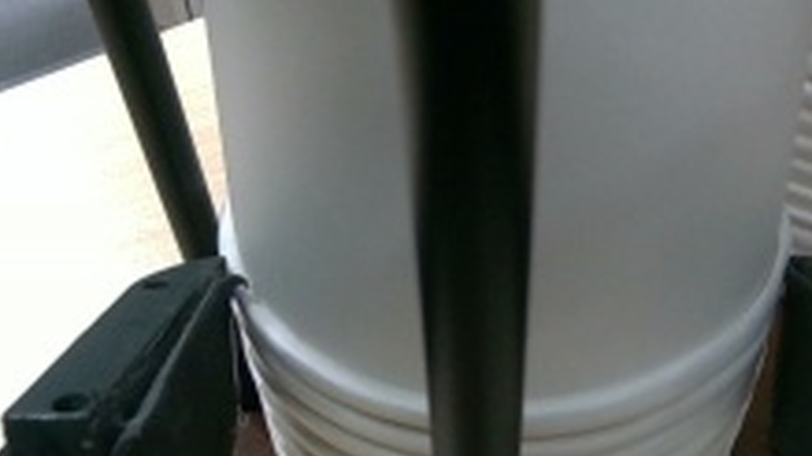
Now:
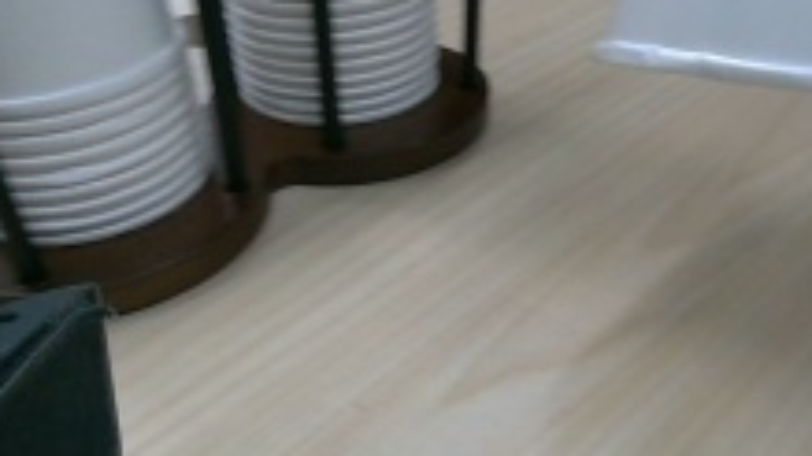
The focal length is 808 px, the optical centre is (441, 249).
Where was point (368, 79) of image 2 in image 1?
out of view
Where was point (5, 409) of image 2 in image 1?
on the gripper
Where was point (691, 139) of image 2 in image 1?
out of view
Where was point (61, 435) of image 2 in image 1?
on the gripper
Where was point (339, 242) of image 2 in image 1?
out of view
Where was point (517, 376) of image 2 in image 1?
out of view
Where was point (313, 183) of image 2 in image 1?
out of view
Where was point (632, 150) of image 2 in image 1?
out of view
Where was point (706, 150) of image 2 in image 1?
out of view
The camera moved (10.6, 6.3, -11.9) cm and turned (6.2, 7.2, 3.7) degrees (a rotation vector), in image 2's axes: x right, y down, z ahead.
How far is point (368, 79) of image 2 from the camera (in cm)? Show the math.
In image 1: out of view, so can't triangulate
Depth by eye ≈ 27.3 cm
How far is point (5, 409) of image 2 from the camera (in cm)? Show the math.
In image 1: it moves with the camera, so can't triangulate
Depth by eye ≈ 6.8 cm
